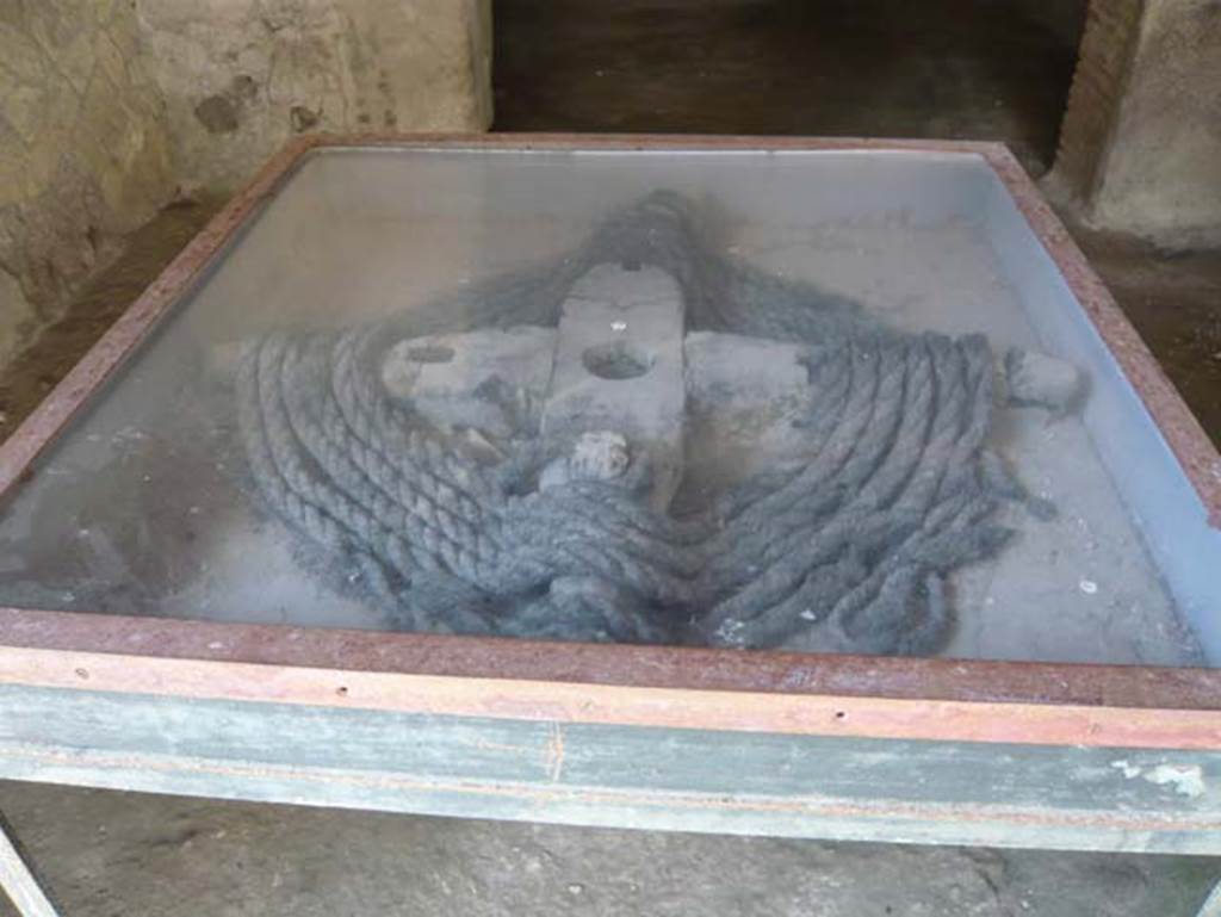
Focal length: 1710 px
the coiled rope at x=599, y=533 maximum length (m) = 0.78
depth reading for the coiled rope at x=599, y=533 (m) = 1.67
